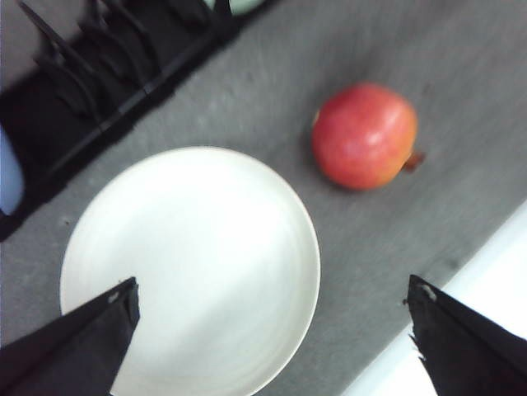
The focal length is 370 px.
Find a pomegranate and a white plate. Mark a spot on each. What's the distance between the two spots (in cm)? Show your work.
Pomegranate: pixel (365, 128), depth ≈ 27.2 cm
White plate: pixel (212, 234), depth ≈ 32.4 cm
Offset in the image plane ≈ 14.5 cm
Depth offset = 32.4 - 27.2 = 5.2 cm
Distance = √(offset in the image plane² + depth offset²) = √(14.5² + 5.2²) = 15.4 cm
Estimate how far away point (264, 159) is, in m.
0.348
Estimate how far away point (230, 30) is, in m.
0.375
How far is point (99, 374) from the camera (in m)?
0.097
